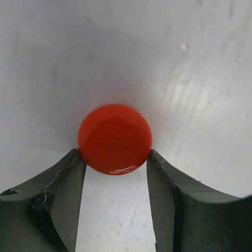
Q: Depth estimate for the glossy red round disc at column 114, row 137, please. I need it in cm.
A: About 12.1 cm.
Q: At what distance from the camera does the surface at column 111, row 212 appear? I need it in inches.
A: About 6.9 in.
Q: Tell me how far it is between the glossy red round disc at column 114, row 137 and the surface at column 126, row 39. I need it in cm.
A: About 5.9 cm.
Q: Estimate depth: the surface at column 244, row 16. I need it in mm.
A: About 121 mm.
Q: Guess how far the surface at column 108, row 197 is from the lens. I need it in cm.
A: About 16.9 cm.
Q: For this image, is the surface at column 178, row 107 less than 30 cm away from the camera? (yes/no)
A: Yes.
